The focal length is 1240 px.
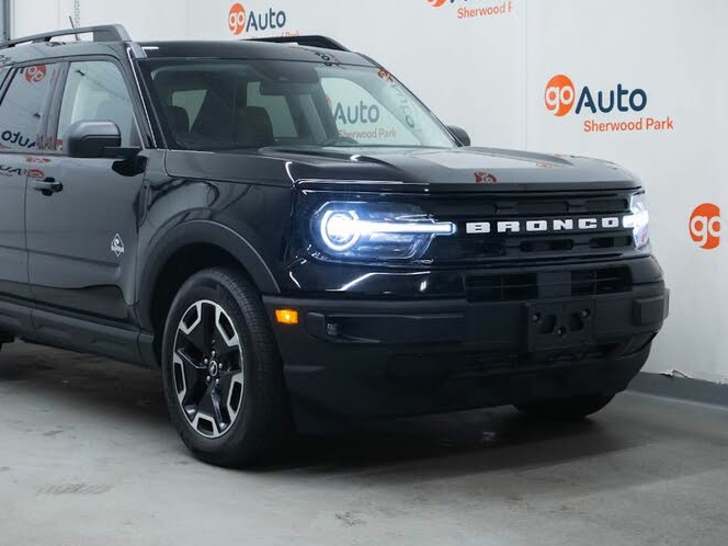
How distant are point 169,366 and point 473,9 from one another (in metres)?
3.92

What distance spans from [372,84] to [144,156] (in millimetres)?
1445

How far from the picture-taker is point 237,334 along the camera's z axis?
506 centimetres

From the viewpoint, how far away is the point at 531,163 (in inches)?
213

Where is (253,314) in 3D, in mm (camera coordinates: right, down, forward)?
(-443, 165, 4988)

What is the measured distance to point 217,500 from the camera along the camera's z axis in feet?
15.8

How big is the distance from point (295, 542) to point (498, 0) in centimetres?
480

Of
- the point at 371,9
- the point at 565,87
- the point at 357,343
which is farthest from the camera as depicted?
the point at 371,9

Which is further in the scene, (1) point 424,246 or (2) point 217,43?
(2) point 217,43

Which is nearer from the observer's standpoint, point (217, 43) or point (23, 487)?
point (23, 487)

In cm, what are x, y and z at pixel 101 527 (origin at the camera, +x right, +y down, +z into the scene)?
(-94, 91, 443)

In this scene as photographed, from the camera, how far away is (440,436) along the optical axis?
599 centimetres

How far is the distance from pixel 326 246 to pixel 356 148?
1.00 m

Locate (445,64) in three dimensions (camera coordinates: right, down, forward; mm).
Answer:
(562, -1439, 8565)

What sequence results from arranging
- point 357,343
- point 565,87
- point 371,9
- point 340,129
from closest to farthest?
point 357,343, point 340,129, point 565,87, point 371,9

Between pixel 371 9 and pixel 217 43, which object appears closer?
pixel 217 43

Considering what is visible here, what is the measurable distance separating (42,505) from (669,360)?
3.91 m

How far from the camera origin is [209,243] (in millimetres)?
5258

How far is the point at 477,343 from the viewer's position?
4.84 metres

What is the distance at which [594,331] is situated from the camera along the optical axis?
5202mm

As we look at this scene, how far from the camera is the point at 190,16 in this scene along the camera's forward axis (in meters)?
11.2

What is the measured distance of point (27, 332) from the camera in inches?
260

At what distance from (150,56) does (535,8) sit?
2.91 meters
